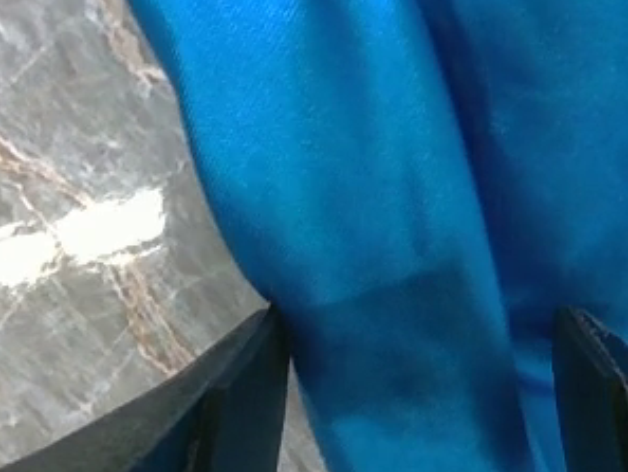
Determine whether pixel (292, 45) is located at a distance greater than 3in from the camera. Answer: Yes
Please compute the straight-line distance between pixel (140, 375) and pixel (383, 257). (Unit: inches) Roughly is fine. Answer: The distance is about 2in.
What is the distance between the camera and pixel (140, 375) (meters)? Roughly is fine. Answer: 0.16m from the camera.
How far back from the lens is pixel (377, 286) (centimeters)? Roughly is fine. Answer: The camera is 14cm from pixel (377, 286).
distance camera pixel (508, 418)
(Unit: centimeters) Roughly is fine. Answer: 15cm, roughly.
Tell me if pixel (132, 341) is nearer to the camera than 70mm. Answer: No
